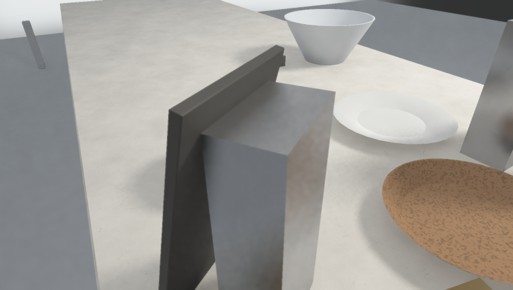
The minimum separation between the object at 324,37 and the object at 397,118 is 15 cm.
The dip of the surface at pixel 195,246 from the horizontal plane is 76°.
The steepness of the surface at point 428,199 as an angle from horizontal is 0°.
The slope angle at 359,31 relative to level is 61°.
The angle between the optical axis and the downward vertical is 59°.
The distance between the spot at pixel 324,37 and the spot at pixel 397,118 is 23 cm.
